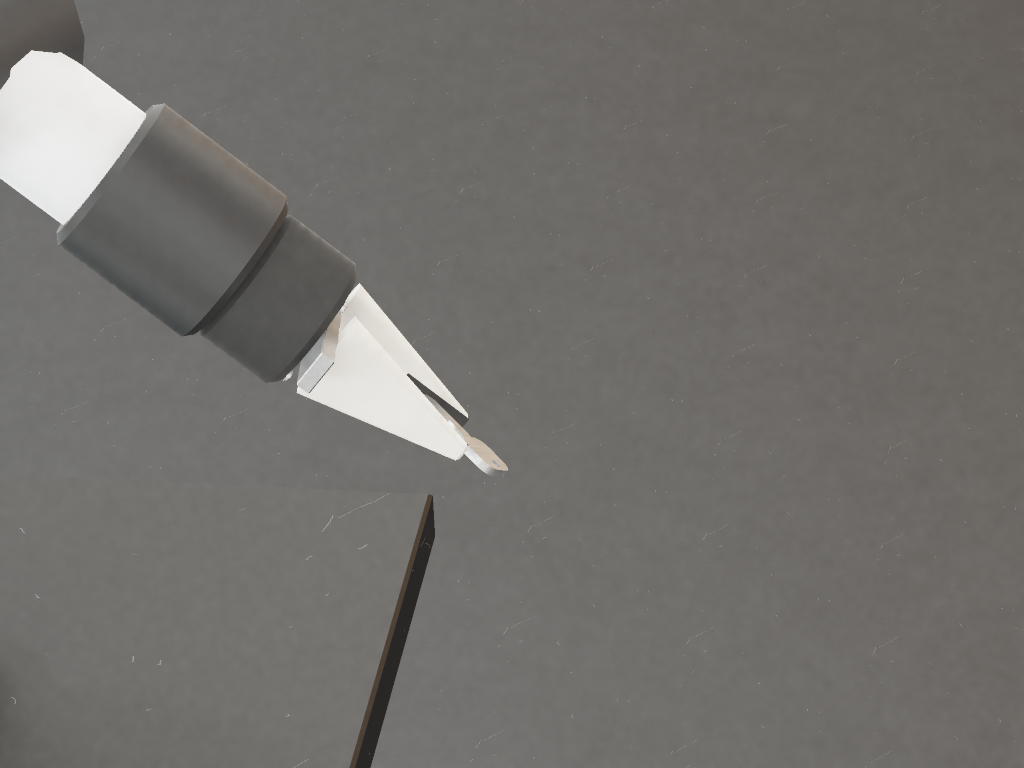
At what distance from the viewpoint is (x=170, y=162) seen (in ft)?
3.89

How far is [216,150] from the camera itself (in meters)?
1.20

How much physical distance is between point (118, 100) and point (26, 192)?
4.7 cm

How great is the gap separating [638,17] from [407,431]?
102.75 inches

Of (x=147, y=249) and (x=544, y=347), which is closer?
(x=147, y=249)

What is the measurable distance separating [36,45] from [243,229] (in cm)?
9.9

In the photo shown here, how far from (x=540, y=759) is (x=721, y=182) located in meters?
0.98

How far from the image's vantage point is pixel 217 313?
120.3 centimetres

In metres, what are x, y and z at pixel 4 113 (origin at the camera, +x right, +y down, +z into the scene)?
(-0.182, -0.097, 1.177)

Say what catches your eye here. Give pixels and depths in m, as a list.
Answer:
- key (475, 447): 1.236 m

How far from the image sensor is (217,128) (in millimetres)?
3580

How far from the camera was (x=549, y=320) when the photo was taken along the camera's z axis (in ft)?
10.51

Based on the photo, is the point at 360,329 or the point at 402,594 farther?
the point at 402,594

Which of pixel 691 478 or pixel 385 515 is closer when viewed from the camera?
pixel 385 515

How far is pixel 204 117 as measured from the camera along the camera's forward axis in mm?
3603

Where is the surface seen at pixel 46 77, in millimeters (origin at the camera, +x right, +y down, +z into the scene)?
(-167, -110, 1182)

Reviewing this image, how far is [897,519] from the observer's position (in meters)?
2.89

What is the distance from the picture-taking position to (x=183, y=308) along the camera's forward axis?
1.20 m
